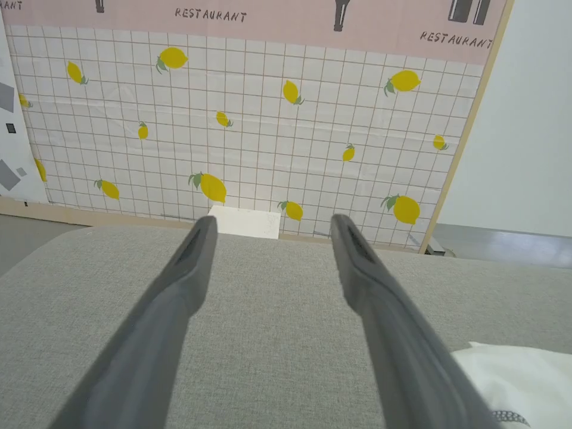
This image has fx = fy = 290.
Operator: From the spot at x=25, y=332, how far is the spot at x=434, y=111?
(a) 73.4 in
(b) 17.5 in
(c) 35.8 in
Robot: c
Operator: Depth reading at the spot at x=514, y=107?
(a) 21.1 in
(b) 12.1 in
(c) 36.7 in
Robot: c
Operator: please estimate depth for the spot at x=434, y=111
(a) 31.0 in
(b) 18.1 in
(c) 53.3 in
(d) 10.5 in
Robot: a
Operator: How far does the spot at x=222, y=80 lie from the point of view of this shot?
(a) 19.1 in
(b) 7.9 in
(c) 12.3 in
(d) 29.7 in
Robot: d
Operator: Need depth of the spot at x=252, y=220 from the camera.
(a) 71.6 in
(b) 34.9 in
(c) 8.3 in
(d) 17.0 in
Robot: b
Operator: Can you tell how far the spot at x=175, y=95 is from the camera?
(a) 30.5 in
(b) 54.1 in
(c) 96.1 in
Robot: a
